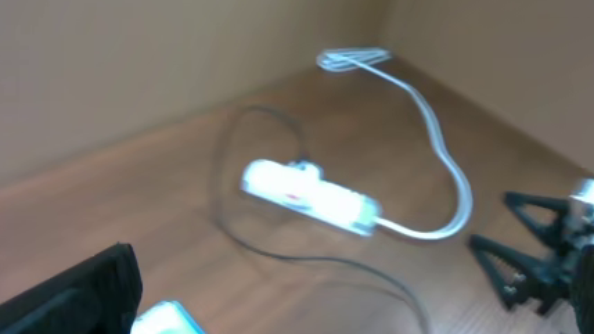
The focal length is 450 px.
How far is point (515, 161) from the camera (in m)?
0.913
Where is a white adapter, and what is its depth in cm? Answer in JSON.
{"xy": [294, 187], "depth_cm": 64.9}
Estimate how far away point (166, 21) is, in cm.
67.0
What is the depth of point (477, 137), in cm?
95.1
